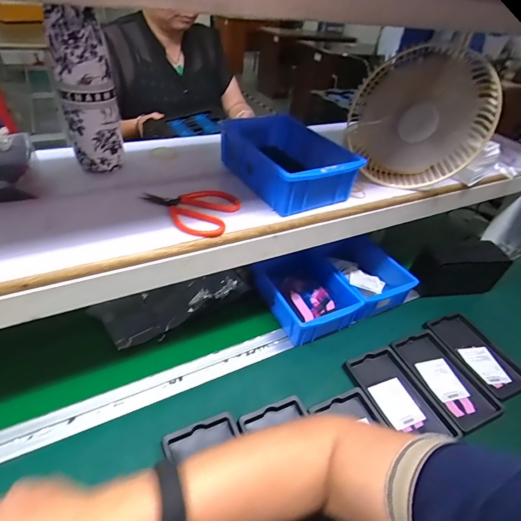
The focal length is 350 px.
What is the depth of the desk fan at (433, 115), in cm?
55.3
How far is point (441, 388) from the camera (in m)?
0.554
